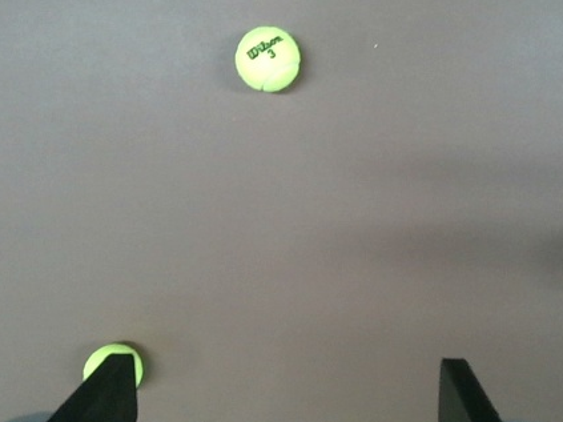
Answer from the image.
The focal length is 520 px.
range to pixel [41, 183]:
0.634 m
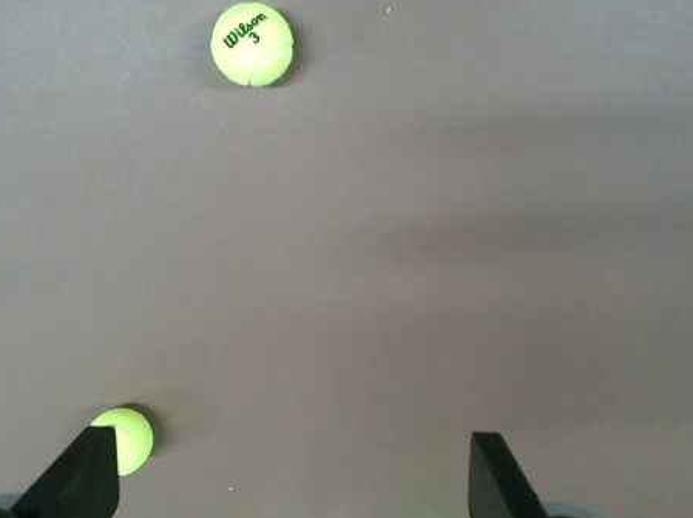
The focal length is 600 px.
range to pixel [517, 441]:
0.663 m
